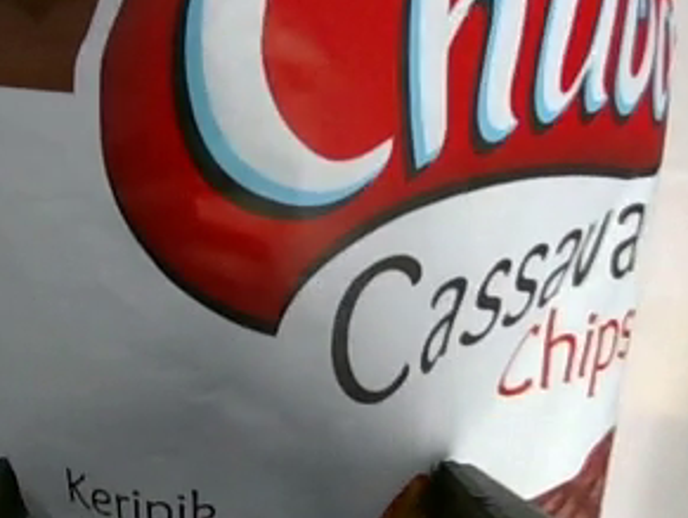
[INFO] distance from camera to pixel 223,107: 99 mm
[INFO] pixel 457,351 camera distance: 126 mm
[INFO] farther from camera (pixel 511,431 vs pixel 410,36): Pixel 511,431
